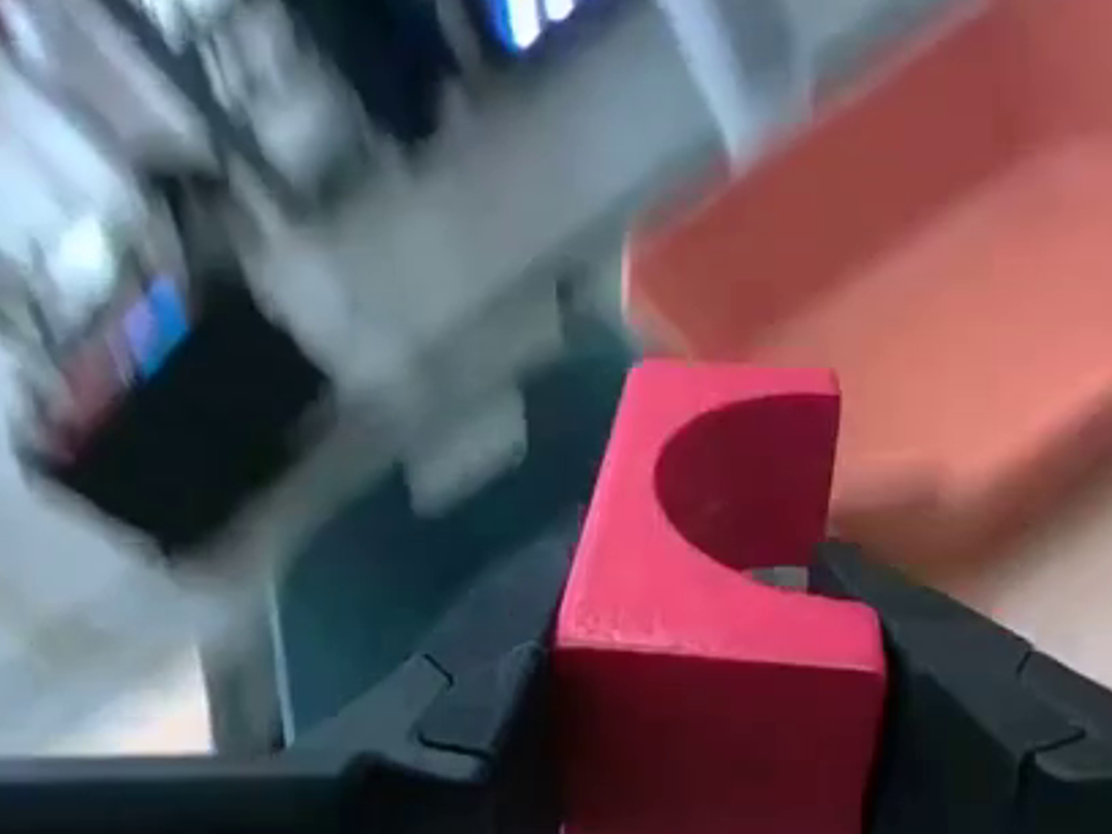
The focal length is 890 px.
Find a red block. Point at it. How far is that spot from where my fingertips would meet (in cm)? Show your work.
Where the fingertips would meet: at (689, 585), depth ≈ 11.0 cm
Red block: at (709, 611), depth ≈ 8.2 cm
Ahead = object depth - fingertip depth = 8.2 - 11.0 = -2.8 cm
Right of the fingertips ≈ -0.1 cm
Down from the fingertips ≈ -0.2 cm
Distance = sqrt(ahead^2 + right^2 + down^2) = sqrt((-2.8)^2 + (-0.1)^2 + (-0.2)^2) = 2.8 cm
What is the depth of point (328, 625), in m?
0.285
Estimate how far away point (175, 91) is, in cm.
265.8
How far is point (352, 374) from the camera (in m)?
2.027
